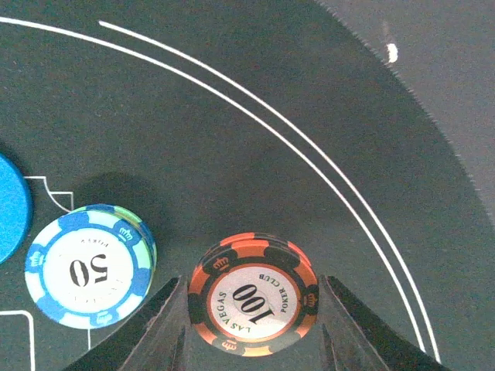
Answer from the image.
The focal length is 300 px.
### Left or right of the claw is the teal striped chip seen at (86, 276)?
Left, that's it.

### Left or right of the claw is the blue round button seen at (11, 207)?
Left, that's it.

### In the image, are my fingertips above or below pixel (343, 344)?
The fingertips appear above pixel (343, 344) in the image.

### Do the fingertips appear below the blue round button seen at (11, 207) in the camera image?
Yes.

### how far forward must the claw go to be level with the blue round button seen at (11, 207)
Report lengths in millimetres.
Approx. 18 mm.

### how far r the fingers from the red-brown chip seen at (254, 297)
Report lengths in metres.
Close to 0.006 m.

